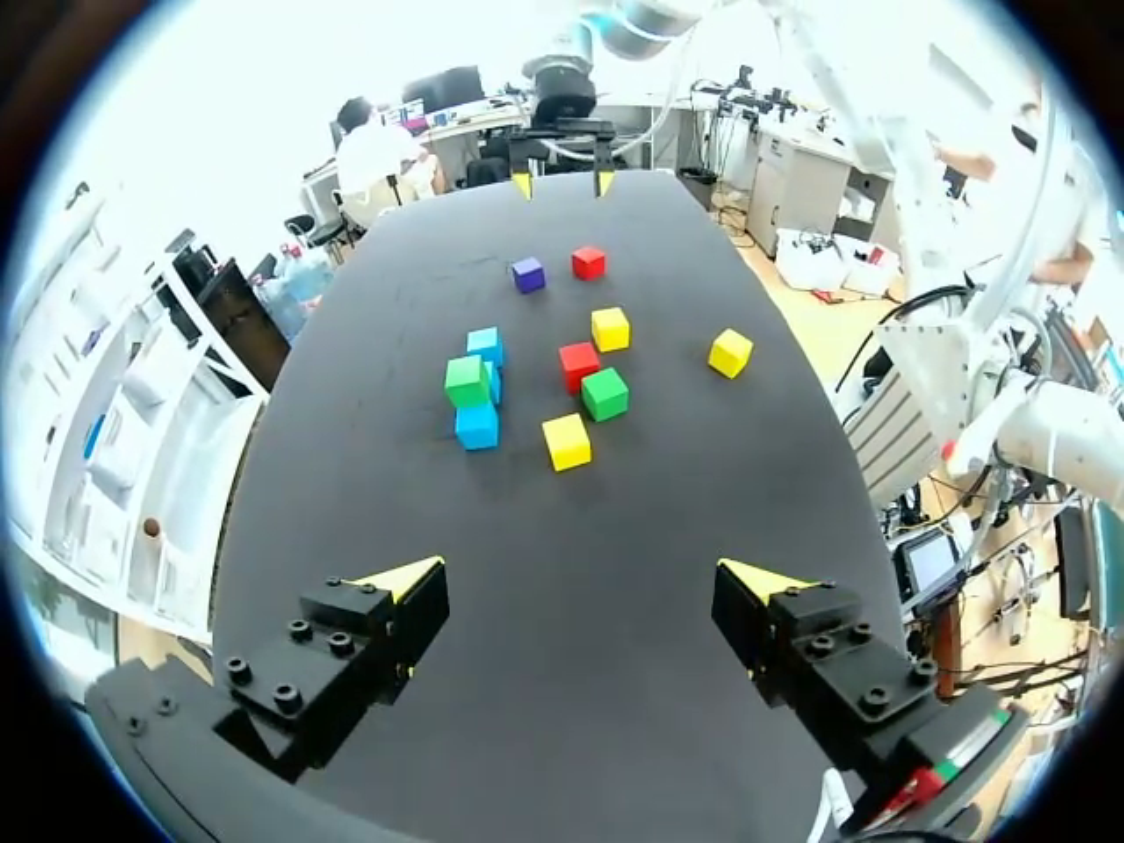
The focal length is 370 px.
**With the gripper opened to 2cm, will the green cube located at (603, 387) fit between the fingers? Reply YES or NO.**
NO.

**For the log: distance between the yellow cube located at (568, 443) and the green cube located at (603, 387)?**
I'd say 6.0cm.

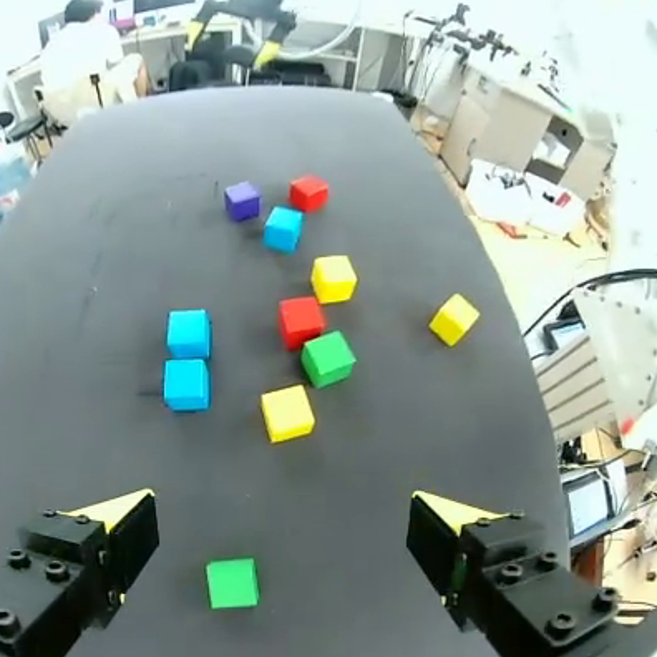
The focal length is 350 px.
**With the gripper opened to 9cm, will the red cube located at (301, 312) fit between the fingers? Reply YES or NO.**
YES.

**For the log: distance between the yellow cube located at (286, 407) and the blue cube located at (186, 379)?**
I'd say 7.8cm.

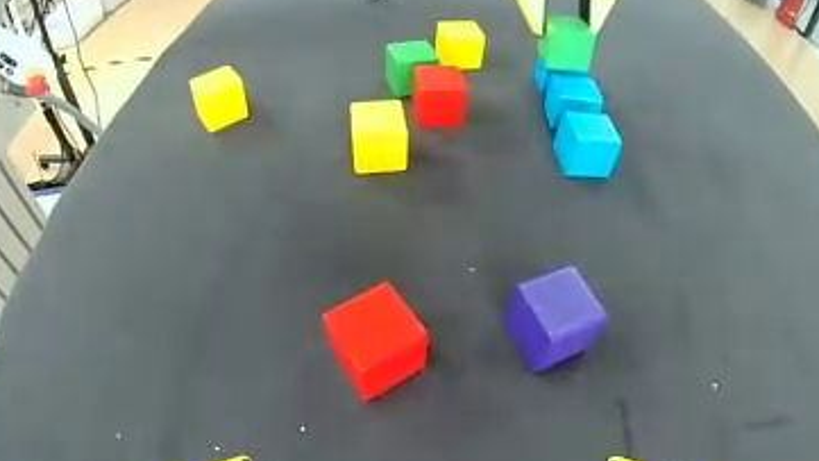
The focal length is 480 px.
**For the log: distance between the green cube located at (411, 53) and the purple cube located at (556, 314)?**
I'd say 21.6cm.

